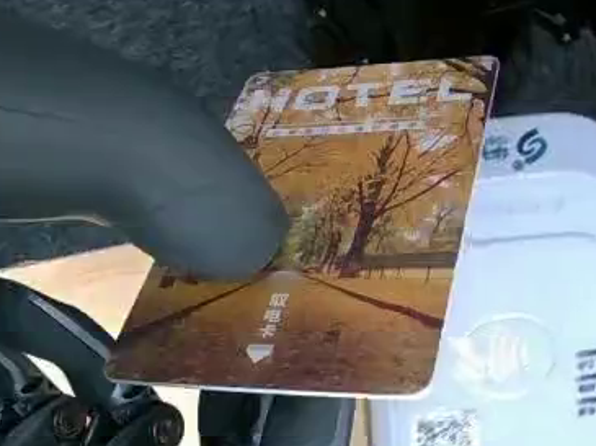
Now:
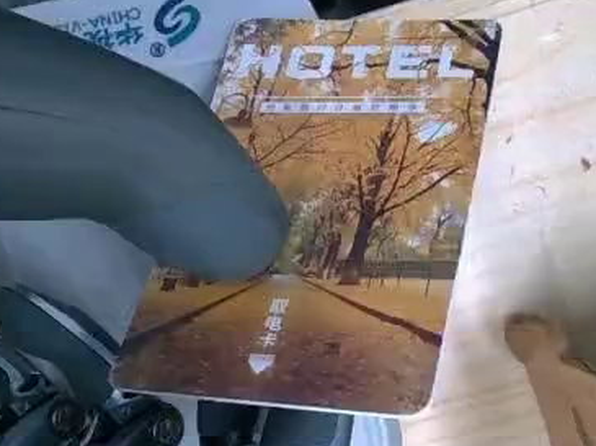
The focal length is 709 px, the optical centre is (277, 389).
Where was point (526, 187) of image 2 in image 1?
out of view
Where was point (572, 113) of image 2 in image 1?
out of view
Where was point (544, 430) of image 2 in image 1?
out of view
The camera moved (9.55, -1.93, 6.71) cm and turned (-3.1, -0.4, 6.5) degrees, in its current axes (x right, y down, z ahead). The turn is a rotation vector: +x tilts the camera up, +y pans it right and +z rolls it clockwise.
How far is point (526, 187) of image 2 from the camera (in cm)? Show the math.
Match in image 1: out of view, so can't triangulate
Depth ≈ 19.3 cm
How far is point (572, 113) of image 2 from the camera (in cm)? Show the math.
Match in image 1: out of view, so can't triangulate
Depth ≈ 18.8 cm
